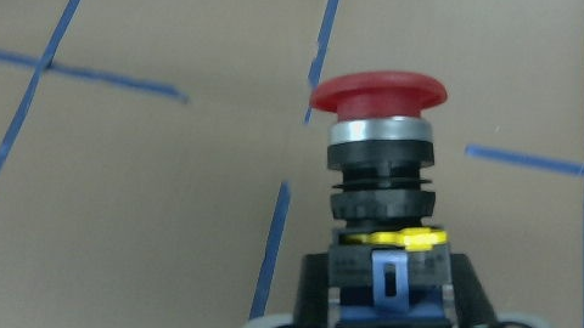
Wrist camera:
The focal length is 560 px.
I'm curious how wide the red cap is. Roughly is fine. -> Best guess: 1 cm.
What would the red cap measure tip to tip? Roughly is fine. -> Probably 4 cm.
